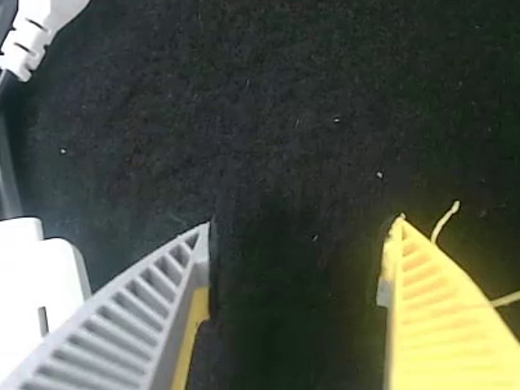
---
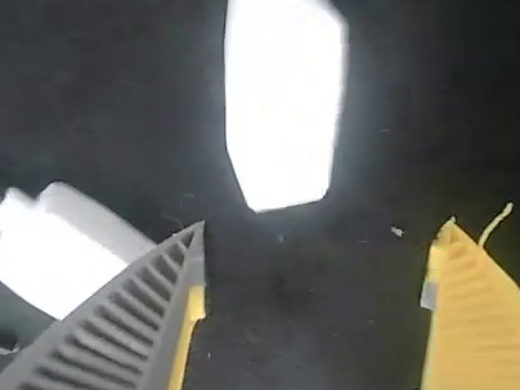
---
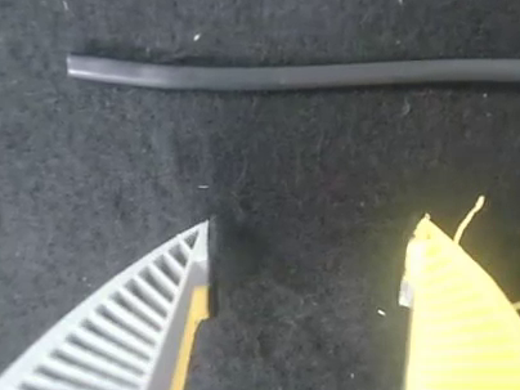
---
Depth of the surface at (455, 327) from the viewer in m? 0.095
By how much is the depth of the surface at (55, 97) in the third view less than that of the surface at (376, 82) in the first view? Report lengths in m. 0.039
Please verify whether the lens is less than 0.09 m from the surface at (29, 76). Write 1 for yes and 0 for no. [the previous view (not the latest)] 0
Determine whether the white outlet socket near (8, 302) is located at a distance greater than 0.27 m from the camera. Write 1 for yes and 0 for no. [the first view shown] 0
